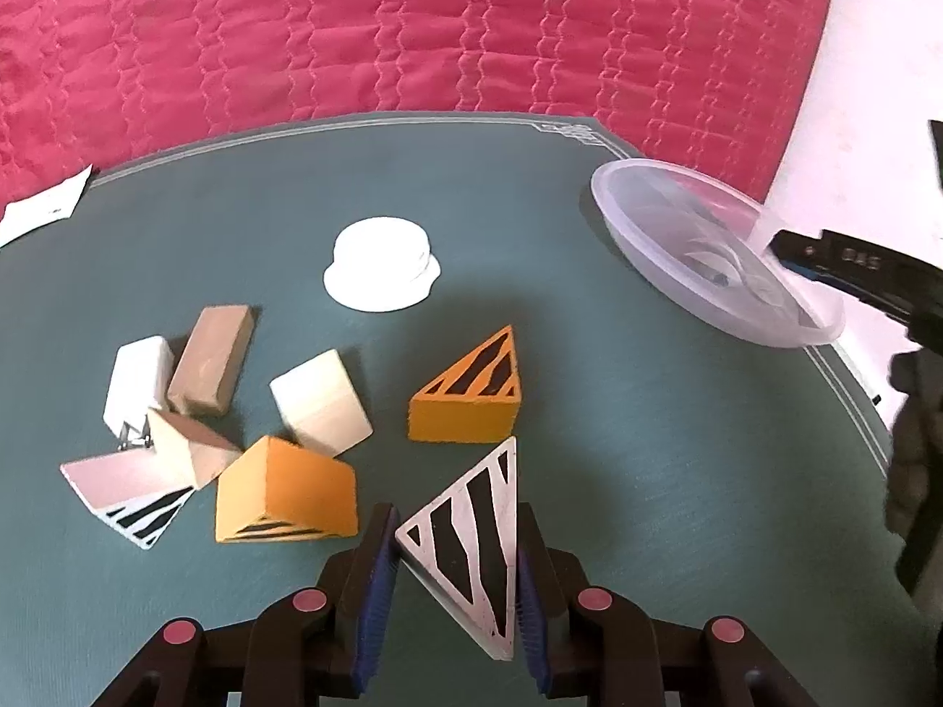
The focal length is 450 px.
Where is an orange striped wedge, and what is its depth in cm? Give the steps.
Position in the image: (470, 390)
Endpoints: (426, 384), (521, 384)
Apparent span = 521 - 426 = 95 px
True span ~ 3.6 cm
Distance from the camera = focal length * true span / apparent span = 450 * 3.6 / 95 = 17.1 cm
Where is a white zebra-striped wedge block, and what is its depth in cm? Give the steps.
Position in the image: (468, 546)
Endpoints: (400, 549), (517, 549)
Apparent span = 517 - 400 = 117 px
True span ~ 2.6 cm
Distance from the camera = focal length * true span / apparent span = 450 * 2.6 / 117 = 10.0 cm
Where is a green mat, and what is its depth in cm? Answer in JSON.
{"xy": [635, 470], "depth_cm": 18.4}
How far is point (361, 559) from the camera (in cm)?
8.7
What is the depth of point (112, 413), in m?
0.15
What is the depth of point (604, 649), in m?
0.06
